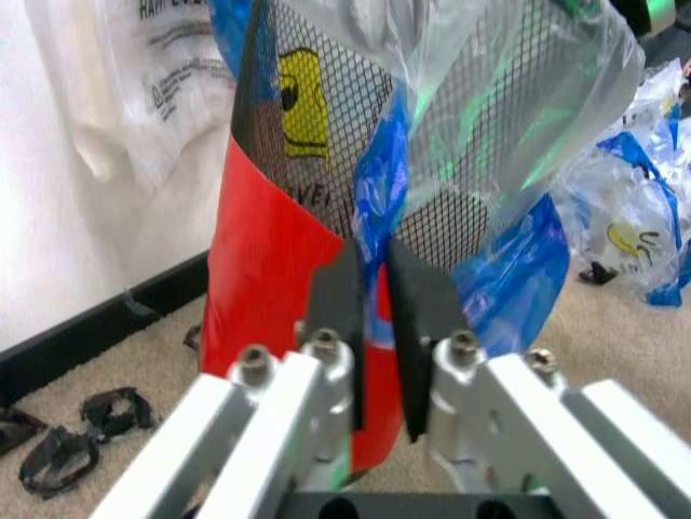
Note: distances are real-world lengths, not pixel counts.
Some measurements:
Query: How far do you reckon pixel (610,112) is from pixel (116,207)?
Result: 44.7cm.
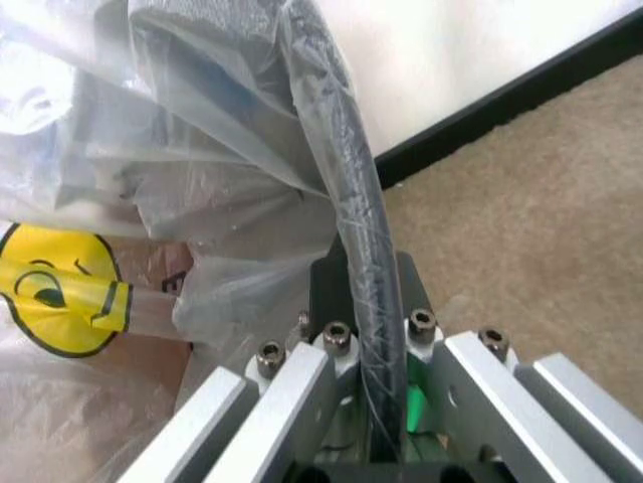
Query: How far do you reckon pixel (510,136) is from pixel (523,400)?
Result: 47.9cm.
